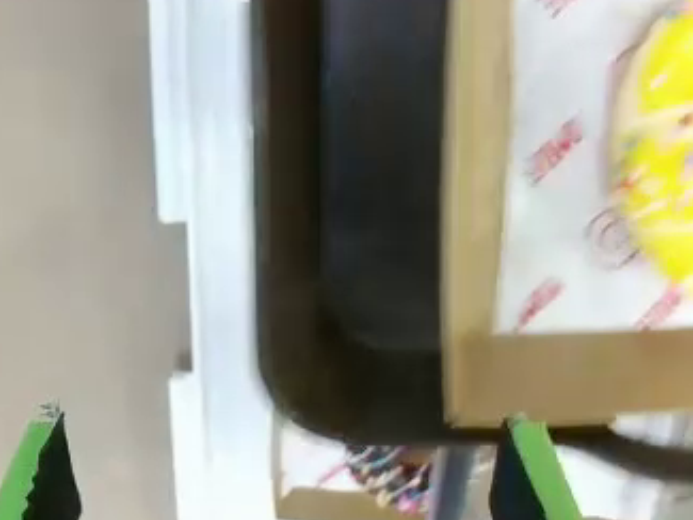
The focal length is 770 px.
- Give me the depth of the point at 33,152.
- 16.8 inches.
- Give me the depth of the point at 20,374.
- 18.8 inches.
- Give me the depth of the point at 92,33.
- 15.8 inches.
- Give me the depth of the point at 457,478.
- 10.9 inches.
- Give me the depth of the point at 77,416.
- 19.3 inches.
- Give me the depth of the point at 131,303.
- 18.2 inches.
